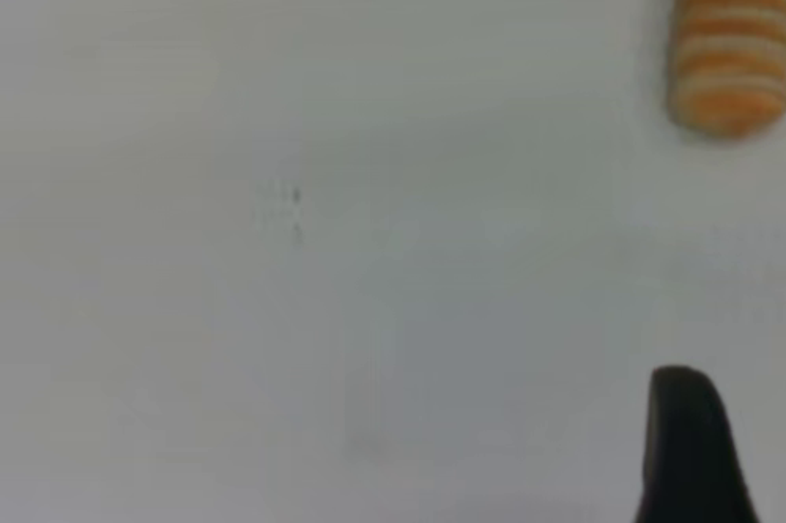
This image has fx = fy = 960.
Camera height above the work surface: 457 mm
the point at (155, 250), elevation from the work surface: 0 mm
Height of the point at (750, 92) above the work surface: 38 mm
